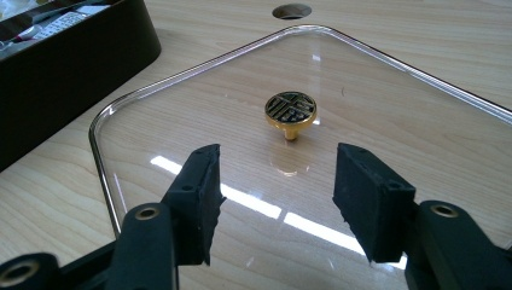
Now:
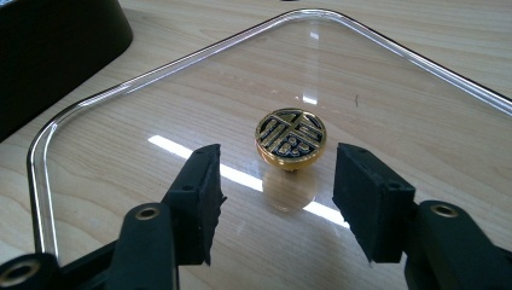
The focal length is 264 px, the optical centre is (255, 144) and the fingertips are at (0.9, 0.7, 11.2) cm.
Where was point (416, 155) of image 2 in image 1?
[387, 128]
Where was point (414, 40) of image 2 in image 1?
[390, 47]
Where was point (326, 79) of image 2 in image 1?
[319, 77]
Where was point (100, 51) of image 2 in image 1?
[137, 59]
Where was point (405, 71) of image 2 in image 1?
[381, 70]
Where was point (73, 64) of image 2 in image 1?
[117, 68]
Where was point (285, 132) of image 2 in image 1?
[286, 107]
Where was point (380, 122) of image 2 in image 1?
[360, 106]
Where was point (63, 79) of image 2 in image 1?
[110, 80]
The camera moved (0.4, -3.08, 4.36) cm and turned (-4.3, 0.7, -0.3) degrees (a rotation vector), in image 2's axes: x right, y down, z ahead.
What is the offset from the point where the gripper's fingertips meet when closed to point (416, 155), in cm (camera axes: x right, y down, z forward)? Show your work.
Match in image 1: (387, 128)
Lens distortion: small
Without the rotation = (387, 128) rotated by (4.3, -0.7, 0.3) degrees = (384, 109)
Disparity in y = 109 - 155 = -46 px
Pixels from centre = 109 - 144 = -35 px
Depth = (focal length * move down - pixels from centre * move ahead) / disparity = (264 * (-3.08) - (-35) * 4.36) / (-46) = (-813.12 - (-152.6)) / (-46) = -660.52 / (-46) = 14.4 cm
Right of the camera = (x - centre x) * depth / focal length = (416 - 255) * 14.4 / 264 = 8.8 cm
Down from the camera = (y - centre y) * depth / focal length = (155 - 144) * 14.4 / 264 = 0.6 cm
From the fingertips = (right, down, depth) - fingertips = (8.8, 0.6, 14.4) - (0.9, 0.7, 11.2) = (7.9, -0.1, 3.2) cm
Between the fingers? no
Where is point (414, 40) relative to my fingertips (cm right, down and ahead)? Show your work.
Match in image 1: (390, 47)
Lens distortion: small
Without the rotation = (390, 47) rotated by (4.3, -0.7, 0.3) degrees = (391, 25)
Disparity in x = 391 - 414 = -23 px
Pixels from centre = 391 - 255 = 136 px
Depth = (focal length * move right - pixels from centre * move ahead) / disparity = (264 * 0.4 - 136 * 4.36) / (-23) = (105.6 - 592.96) / (-23) = -487.36 / (-23) = 21.2 cm
Right of the camera ~ 13.0 cm
Down from the camera ~ -8.5 cm
From the fingertips = (right, down, depth) - fingertips = (13.0, -8.5, 21.2) - (0.9, 0.7, 11.2) = (12.1, -9.2, 10.0) cm
Between the fingers? no
